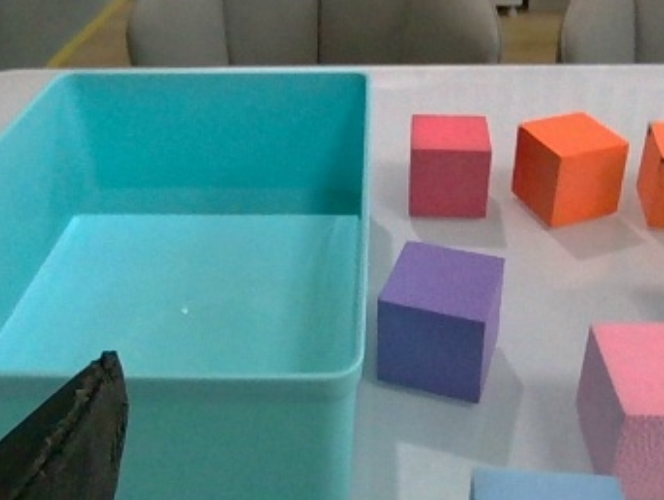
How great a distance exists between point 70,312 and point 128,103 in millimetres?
170

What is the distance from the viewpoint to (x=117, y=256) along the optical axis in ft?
1.844

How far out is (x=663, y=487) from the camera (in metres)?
0.372

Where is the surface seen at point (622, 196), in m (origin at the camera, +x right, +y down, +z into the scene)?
(0.232, -0.043, 0.608)

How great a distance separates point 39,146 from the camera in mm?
542

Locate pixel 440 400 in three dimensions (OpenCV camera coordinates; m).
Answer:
(0.061, 0.083, 0.439)

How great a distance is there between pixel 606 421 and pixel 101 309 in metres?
0.320

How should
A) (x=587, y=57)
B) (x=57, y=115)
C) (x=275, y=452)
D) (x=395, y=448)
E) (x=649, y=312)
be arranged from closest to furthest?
(x=275, y=452)
(x=395, y=448)
(x=649, y=312)
(x=57, y=115)
(x=587, y=57)

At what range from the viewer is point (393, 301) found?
40.7cm

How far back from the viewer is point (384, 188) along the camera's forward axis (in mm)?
627

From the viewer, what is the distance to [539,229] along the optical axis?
1.889ft

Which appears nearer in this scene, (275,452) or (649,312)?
(275,452)

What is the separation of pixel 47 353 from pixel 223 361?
109 millimetres

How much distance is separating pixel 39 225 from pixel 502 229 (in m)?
0.334

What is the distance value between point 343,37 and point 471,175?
521mm

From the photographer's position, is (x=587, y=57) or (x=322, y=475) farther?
(x=587, y=57)

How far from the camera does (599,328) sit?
1.273 ft

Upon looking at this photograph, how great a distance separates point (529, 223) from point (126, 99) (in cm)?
32.1

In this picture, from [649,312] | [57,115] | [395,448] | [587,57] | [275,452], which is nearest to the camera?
[275,452]

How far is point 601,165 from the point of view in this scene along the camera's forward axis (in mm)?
554

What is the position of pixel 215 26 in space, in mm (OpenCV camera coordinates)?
(-154, -297, 1007)

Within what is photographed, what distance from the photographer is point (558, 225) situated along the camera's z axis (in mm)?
574
